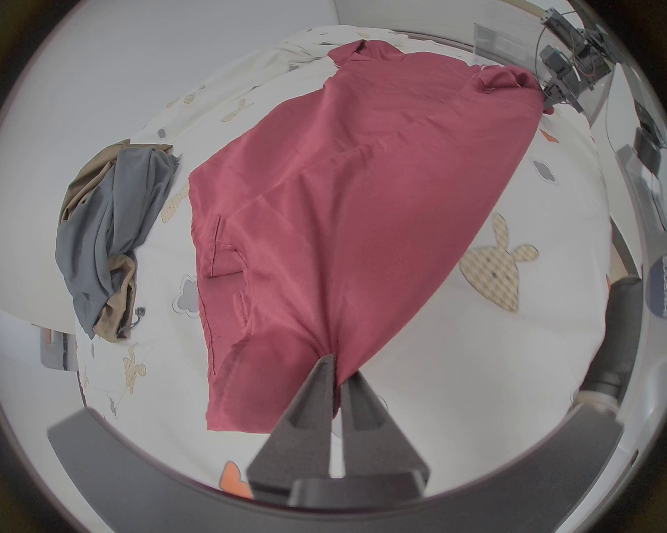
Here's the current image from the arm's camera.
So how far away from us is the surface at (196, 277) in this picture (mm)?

145 mm.

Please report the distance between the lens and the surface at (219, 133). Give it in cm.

27.2 cm.

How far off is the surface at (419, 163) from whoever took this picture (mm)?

135 mm.

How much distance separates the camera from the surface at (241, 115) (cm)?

28.1 cm.

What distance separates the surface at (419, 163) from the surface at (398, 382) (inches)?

6.8 in.

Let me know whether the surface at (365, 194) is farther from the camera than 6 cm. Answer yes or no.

Yes.

